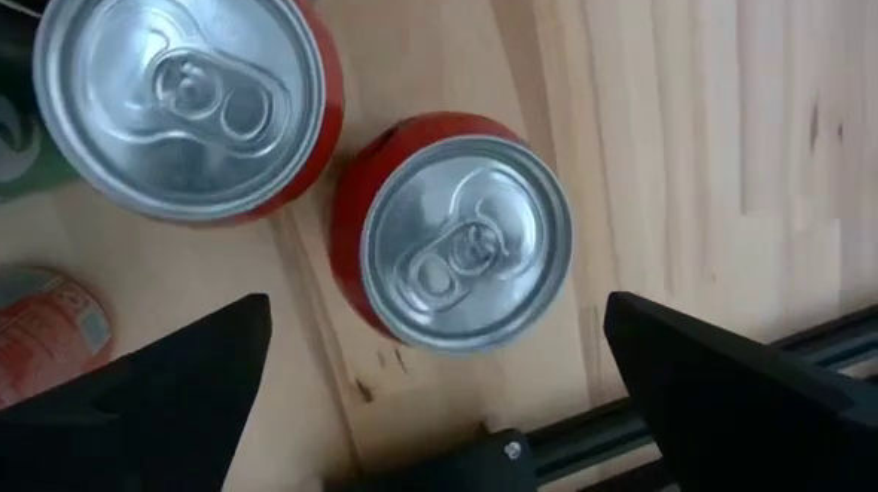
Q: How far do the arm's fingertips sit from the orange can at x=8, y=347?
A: roughly 14.2 centimeters
